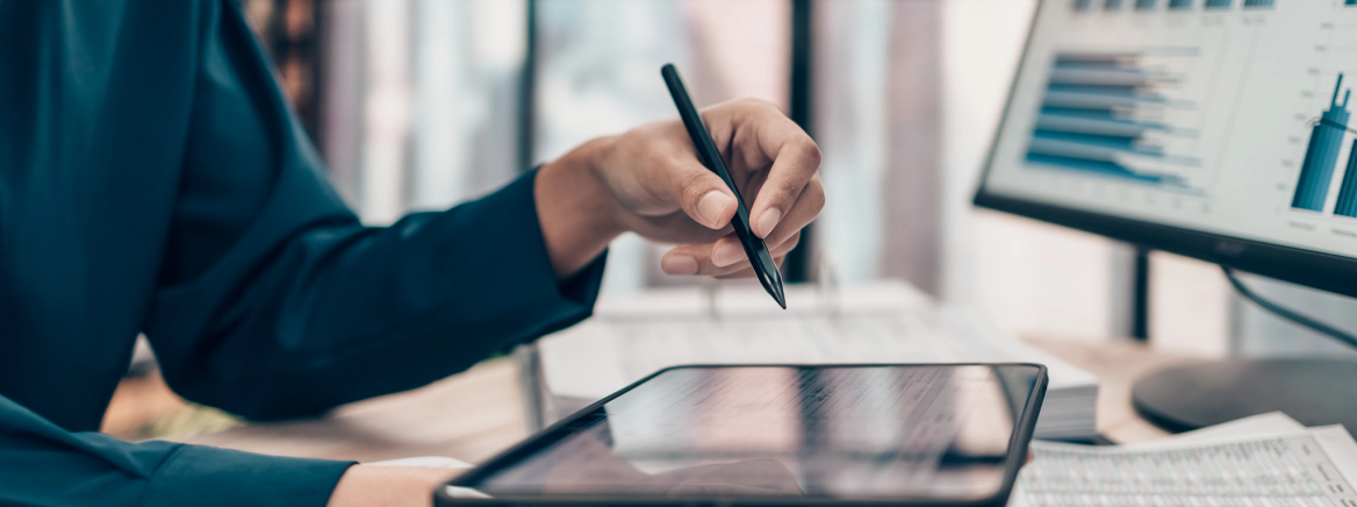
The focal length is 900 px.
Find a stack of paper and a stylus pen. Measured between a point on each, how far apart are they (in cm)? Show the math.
Stack of paper: at (801, 343), depth ≈ 68.7 cm
Stylus pen: at (719, 168), depth ≈ 48.5 cm
Gap across the image ≈ 13.5 cm
Depth gap = 68.7 - 48.5 = 20.2 cm
Total distance = sqrt(gap across the image^2 + depth gap^2) = sqrt(13.5^2 + 20.2^2) = 24.3 cm
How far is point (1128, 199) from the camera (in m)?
0.66
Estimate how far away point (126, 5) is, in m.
0.60
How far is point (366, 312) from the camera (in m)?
0.62
